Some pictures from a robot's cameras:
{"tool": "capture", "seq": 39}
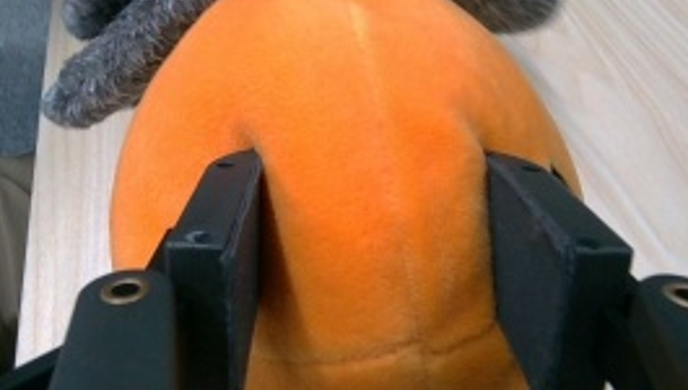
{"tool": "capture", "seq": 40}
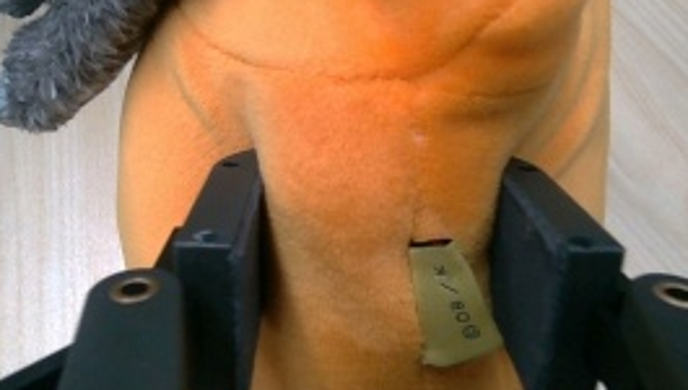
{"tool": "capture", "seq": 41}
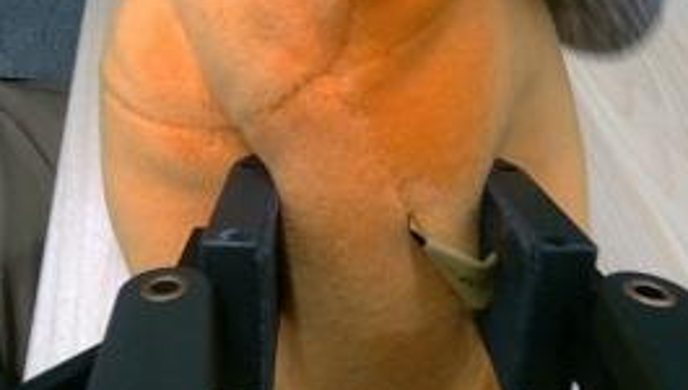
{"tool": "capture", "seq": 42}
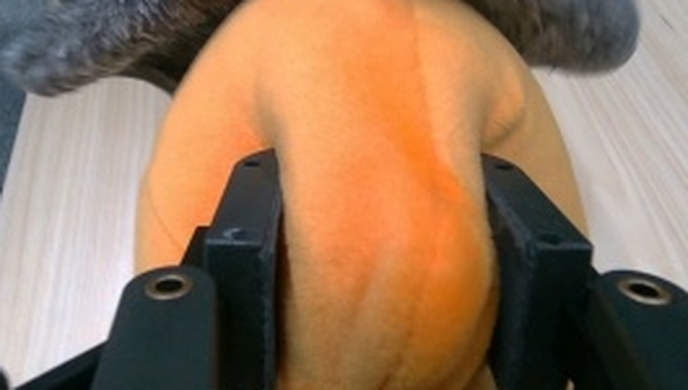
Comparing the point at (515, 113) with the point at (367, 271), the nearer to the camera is the point at (367, 271).
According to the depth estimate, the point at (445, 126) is 8.9 cm from the camera.
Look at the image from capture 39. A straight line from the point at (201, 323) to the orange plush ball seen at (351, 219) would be 2.6 cm long.
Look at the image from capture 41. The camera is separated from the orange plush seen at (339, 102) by 7.9 cm.
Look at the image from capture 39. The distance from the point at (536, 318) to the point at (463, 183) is 2.2 cm.
